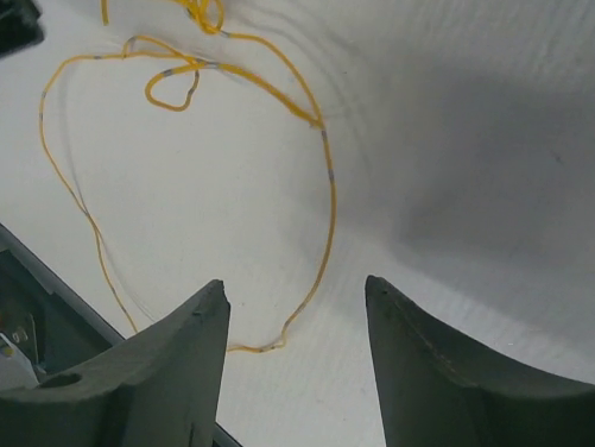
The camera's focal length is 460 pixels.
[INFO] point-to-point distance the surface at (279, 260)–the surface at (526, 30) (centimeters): 12.1
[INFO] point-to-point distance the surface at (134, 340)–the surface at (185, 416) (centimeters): 1.9
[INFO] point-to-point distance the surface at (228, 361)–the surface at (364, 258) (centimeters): 11.4
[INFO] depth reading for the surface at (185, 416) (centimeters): 9.1
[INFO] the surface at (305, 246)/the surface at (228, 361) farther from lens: surface at (228, 361)
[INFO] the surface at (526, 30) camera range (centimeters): 11.6
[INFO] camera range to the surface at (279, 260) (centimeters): 19.6
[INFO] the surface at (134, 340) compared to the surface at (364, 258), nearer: surface at (134, 340)
